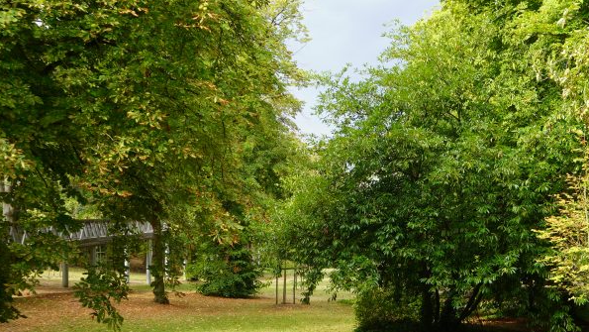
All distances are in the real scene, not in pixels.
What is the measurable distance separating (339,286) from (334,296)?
2.55m

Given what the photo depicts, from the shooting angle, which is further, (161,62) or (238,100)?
(238,100)

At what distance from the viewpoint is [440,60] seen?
18.7 m

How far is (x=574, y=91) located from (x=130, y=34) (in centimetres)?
701

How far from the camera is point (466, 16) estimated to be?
68.1ft

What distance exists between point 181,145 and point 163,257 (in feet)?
14.5

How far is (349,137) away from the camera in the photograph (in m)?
19.4

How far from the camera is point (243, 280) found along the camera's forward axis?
116ft

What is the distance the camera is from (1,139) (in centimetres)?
928

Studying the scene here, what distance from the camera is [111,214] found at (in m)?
12.4

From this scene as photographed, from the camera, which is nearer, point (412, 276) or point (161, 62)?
point (161, 62)

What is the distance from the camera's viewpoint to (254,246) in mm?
27432

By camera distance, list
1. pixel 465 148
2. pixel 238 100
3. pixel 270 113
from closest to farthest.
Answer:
pixel 238 100 < pixel 465 148 < pixel 270 113

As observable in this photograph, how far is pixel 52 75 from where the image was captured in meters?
10.8

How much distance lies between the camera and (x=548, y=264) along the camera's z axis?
662 inches

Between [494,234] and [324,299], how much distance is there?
24392 mm

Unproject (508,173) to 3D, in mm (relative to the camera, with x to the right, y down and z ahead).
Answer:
(5611, 220, 16548)

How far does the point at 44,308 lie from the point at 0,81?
737 inches

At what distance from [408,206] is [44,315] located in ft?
48.4

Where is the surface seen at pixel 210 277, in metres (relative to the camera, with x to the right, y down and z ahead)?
(-4.18, 5.74, 34.99)

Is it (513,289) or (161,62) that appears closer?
(161,62)

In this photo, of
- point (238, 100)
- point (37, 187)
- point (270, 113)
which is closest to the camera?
point (37, 187)

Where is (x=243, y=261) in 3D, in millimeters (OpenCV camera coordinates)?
(-2566, 4969, 35366)
